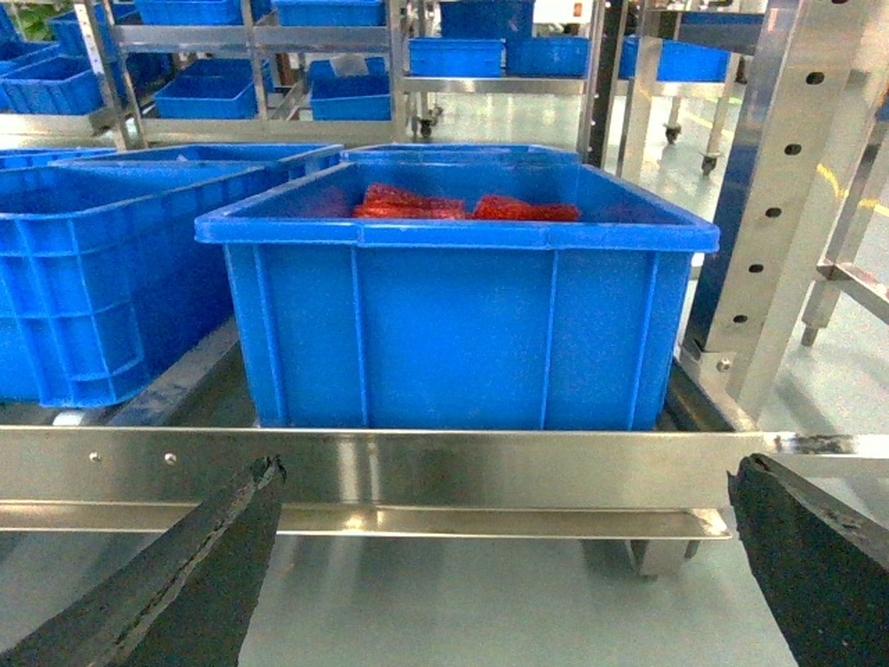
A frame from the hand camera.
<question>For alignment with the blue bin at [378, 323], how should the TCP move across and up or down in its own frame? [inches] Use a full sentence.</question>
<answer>It's 2.6 inches to the left and 4.5 inches down in the gripper's frame.</answer>
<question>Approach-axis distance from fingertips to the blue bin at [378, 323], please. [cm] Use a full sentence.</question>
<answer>The remaining forward travel before the fingers are even with the blue bin at [378, 323] is 27.1 centimetres.</answer>
